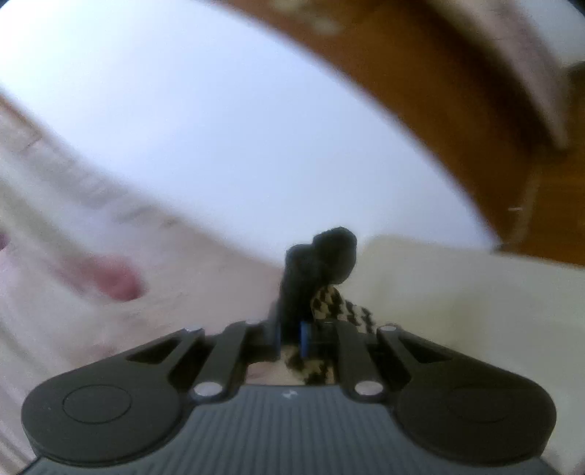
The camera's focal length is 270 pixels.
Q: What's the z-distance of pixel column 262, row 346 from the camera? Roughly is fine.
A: around 87 millimeters
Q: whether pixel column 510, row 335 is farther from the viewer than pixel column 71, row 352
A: no
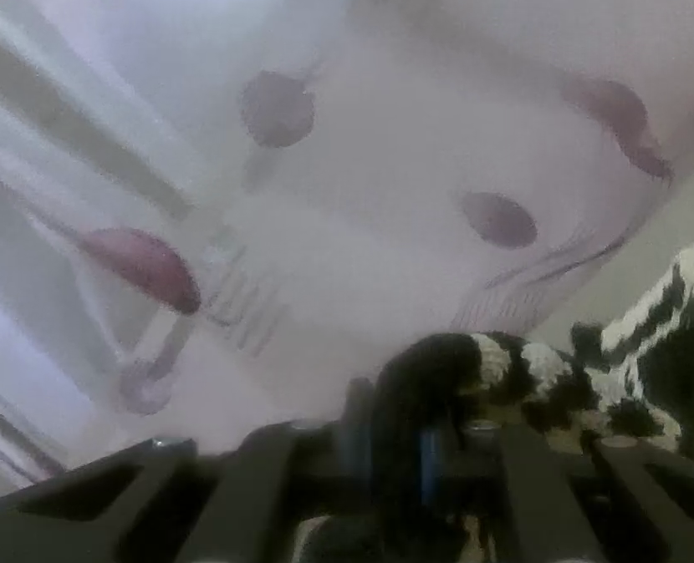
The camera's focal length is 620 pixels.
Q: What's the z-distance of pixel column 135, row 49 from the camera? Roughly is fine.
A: around 543 millimeters
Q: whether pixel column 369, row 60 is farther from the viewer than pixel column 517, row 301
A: no
